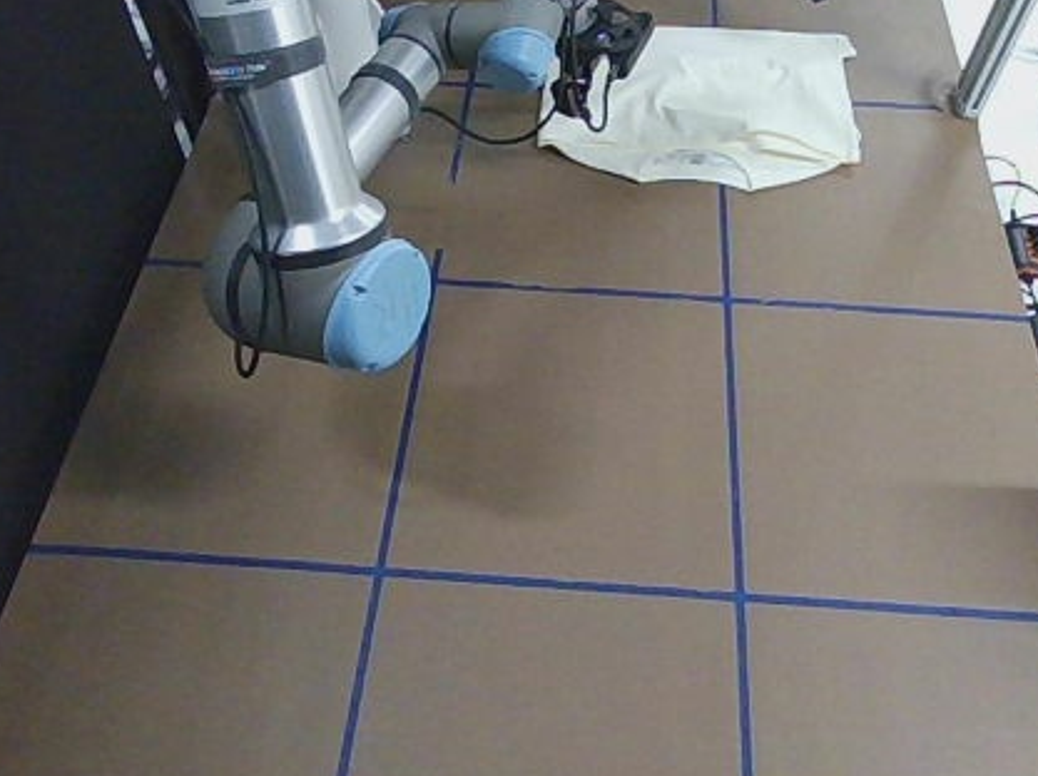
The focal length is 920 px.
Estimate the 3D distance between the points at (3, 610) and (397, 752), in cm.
46.5
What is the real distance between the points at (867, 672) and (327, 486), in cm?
62.9
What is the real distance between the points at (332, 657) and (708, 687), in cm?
39.5
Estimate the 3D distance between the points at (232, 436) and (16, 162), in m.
0.393
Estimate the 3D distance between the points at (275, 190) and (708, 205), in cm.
75.0
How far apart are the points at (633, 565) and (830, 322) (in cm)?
42.9
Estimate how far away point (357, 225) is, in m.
0.755
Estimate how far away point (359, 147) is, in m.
0.965
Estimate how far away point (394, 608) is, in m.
0.998
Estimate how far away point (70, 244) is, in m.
1.163
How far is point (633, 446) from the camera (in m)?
1.110
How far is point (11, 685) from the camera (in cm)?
95.3
